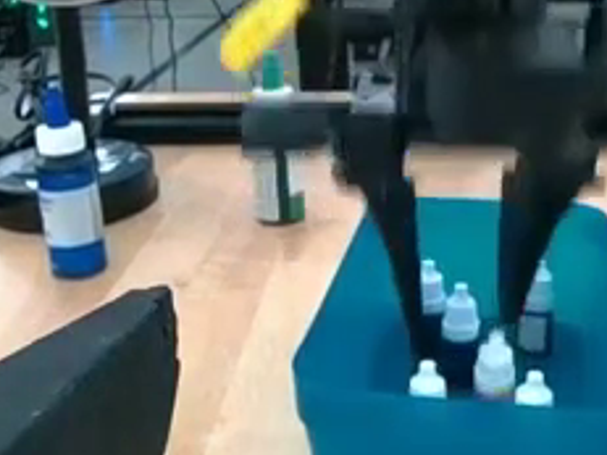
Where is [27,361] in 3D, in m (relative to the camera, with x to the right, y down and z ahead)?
(-0.026, 0.013, 0.085)

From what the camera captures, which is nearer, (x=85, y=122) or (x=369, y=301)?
(x=369, y=301)

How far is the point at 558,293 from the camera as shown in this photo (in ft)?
1.409

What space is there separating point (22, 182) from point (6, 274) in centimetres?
9.6

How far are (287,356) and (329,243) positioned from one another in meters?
0.138

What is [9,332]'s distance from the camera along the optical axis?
0.501 meters

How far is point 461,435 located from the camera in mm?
301

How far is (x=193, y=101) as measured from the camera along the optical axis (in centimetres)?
83.3

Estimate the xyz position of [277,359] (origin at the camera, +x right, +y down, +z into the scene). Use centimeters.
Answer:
(-1.3, 6.8, 46.0)

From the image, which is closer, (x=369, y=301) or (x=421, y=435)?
(x=421, y=435)

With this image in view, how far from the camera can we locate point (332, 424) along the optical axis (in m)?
0.315

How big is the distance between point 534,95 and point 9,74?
3.731 metres

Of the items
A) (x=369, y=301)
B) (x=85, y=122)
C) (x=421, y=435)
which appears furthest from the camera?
(x=85, y=122)

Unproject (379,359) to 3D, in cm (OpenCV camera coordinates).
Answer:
(3.5, 5.8, 38.3)

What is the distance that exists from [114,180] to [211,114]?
203mm

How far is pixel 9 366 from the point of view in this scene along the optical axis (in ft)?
0.275

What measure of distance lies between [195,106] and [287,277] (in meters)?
0.333

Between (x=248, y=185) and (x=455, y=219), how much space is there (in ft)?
0.972

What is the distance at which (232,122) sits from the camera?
0.793m

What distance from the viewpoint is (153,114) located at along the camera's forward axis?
81.5cm

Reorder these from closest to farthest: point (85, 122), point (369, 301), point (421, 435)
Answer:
point (421, 435) < point (369, 301) < point (85, 122)

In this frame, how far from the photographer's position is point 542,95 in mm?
265
